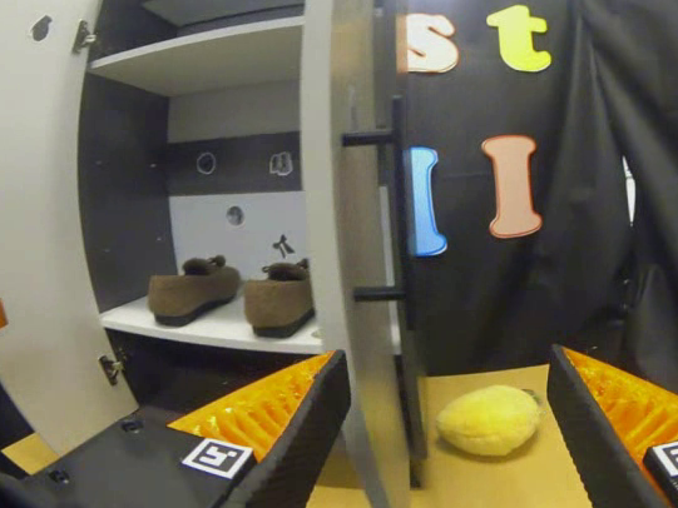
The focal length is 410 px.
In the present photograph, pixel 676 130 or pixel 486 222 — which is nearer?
pixel 676 130

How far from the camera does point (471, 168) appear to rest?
3.465ft

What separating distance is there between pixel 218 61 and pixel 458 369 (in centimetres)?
110.9

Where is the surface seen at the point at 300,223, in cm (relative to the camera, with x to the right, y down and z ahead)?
(-7.4, -6.3, 75.5)

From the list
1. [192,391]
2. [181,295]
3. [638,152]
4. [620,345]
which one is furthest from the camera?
[620,345]

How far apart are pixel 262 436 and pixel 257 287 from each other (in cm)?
41.5

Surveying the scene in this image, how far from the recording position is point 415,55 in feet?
3.382

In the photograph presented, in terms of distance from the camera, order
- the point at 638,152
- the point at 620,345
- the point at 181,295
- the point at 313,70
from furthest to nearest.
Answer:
the point at 620,345, the point at 638,152, the point at 181,295, the point at 313,70

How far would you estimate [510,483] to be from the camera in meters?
0.524

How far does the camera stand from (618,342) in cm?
98.8

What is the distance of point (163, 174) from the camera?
0.784 meters

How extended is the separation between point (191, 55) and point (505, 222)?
0.933m

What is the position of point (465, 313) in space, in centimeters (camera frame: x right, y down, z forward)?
(35.9, 20.5, 112.4)

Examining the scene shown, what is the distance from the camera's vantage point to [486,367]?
1.178m

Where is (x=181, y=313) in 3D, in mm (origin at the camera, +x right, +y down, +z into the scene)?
(-237, 105, 560)

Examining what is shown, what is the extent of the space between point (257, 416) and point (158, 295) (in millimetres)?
490

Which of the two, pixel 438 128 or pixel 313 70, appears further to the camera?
pixel 438 128

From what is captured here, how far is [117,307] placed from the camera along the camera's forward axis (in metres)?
0.630

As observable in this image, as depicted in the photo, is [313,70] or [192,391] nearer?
[313,70]

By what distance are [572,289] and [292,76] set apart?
1017 millimetres

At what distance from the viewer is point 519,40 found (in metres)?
0.994

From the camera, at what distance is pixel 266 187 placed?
29.73 inches

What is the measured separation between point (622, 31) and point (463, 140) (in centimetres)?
63.5
